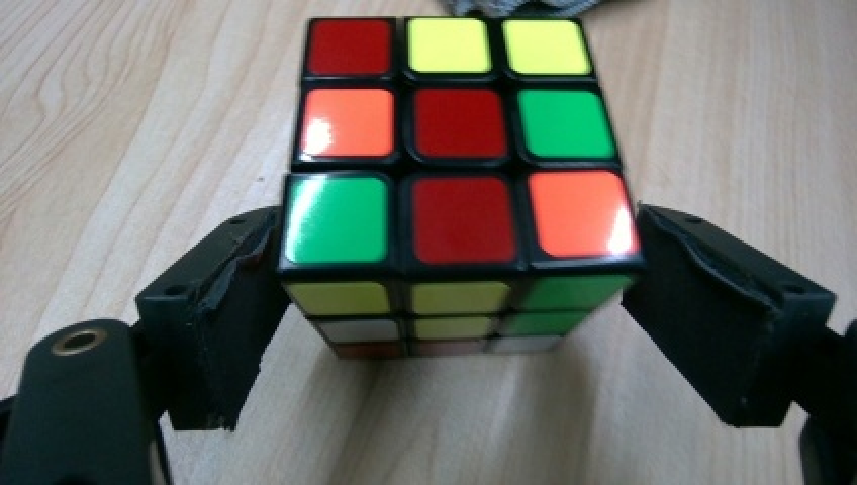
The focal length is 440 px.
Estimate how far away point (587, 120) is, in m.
0.073
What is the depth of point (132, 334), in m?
0.063
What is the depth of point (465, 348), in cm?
10.5
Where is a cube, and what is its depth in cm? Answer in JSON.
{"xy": [459, 192], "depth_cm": 6.7}
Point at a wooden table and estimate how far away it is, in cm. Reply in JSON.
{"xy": [132, 132], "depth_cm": 14.3}
